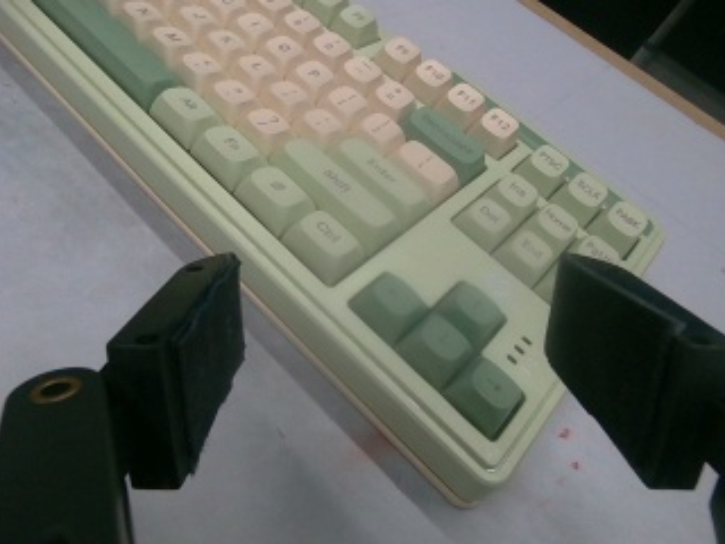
The width across the Ctrl key at pixel (320,241) works out to 0.023 meters.
The space bar at pixel (130,62) appears at a camera distance of 0.177 meters.
